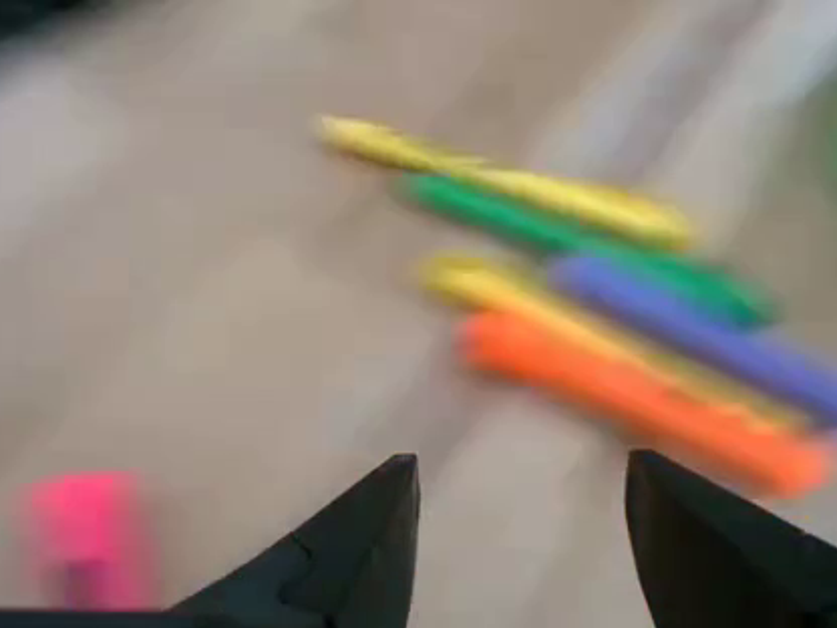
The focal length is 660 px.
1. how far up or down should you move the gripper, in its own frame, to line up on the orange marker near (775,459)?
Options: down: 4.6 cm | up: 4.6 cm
down: 4.6 cm
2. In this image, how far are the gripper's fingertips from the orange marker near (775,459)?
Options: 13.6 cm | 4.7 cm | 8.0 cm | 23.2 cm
13.6 cm
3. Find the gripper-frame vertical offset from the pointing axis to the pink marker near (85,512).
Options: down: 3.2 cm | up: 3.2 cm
down: 3.2 cm
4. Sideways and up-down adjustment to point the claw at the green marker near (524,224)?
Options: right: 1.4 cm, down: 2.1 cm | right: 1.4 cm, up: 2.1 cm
right: 1.4 cm, up: 2.1 cm
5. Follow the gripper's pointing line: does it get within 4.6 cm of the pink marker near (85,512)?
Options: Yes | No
No
